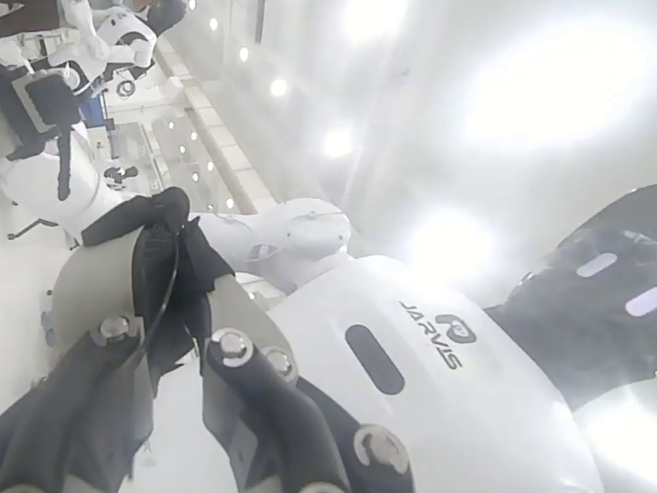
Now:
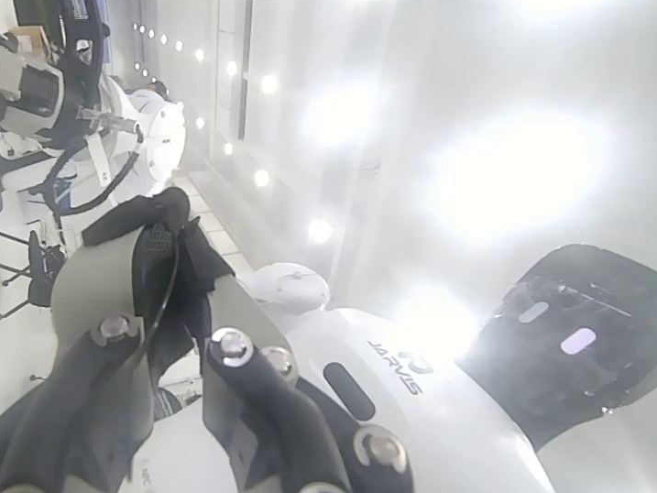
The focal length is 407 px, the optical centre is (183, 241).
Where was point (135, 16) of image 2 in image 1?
out of view
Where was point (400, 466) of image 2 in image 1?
on the gripper
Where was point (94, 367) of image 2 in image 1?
on the gripper
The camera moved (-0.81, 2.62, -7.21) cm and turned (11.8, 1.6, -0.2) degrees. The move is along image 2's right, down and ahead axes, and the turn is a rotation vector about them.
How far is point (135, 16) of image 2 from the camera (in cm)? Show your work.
In image 1: out of view, so can't triangulate
Estimated depth ≈ 775.8 cm
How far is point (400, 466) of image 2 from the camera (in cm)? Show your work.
In image 1: it moves with the camera, so can't triangulate
Estimated depth ≈ 7.9 cm
